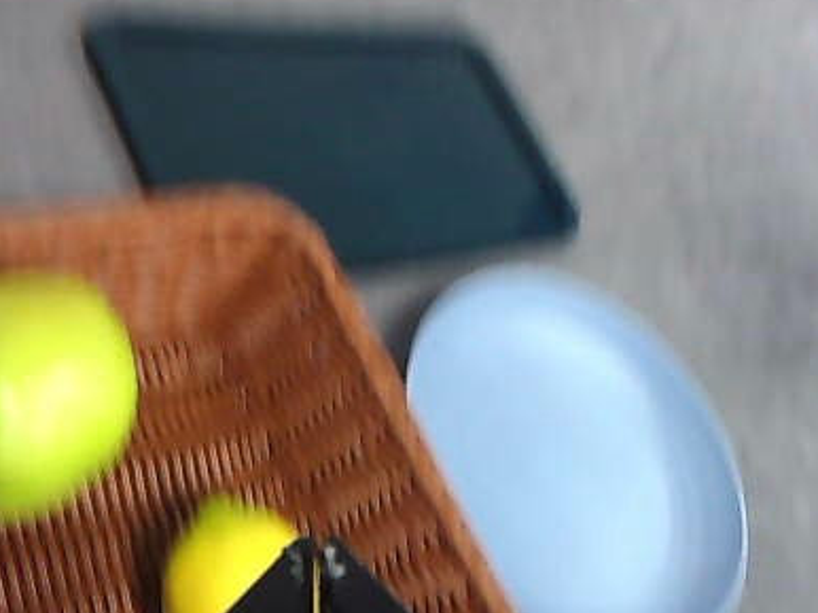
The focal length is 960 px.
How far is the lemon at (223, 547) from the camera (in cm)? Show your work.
Real span ≈ 4.7 cm
Opposite edges: (164, 611), (262, 508)
Apparent span = √((262 − 164)² + (611 − 508)²) = 142 px
Distance from the camera = focal length × real span ÷ apparent span = 960 × 4.7 ÷ 142 = 31.8 cm
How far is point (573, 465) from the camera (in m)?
0.494
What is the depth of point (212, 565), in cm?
31.1
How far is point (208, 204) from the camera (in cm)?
37.9
